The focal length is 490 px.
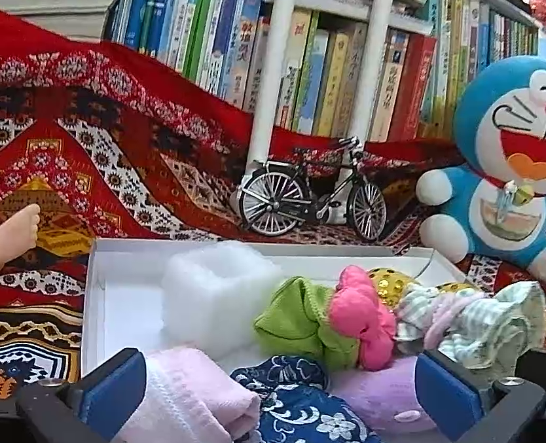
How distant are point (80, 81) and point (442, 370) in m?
0.374

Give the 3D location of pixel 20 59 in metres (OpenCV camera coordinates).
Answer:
(-0.210, -0.136, 0.353)

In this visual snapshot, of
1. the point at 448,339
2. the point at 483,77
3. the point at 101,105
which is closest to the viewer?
the point at 448,339

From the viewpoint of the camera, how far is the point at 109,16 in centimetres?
40.2

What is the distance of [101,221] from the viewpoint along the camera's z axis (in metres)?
0.429

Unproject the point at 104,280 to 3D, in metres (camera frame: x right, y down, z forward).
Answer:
(-0.123, 0.042, 0.340)

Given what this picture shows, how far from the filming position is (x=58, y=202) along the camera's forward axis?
0.410 meters

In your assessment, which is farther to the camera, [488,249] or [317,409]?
[488,249]

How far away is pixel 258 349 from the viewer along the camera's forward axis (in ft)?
0.922

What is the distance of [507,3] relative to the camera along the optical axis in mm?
556

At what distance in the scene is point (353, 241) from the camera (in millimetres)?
510

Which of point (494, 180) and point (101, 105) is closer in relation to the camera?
point (101, 105)

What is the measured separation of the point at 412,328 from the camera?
11.19 inches

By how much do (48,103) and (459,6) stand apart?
1.662 feet

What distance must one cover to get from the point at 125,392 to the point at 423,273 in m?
0.364

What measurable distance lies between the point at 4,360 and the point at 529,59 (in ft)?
1.768

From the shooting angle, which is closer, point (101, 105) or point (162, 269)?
point (162, 269)

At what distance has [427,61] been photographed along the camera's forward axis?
517 mm

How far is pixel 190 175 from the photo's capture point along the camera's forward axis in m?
0.497

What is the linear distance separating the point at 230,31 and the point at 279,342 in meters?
0.330

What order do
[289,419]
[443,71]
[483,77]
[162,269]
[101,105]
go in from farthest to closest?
[443,71] → [483,77] → [101,105] → [162,269] → [289,419]

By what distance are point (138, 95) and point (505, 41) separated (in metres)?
0.504

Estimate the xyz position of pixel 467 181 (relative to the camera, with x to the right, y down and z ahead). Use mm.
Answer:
(213, -45, 507)
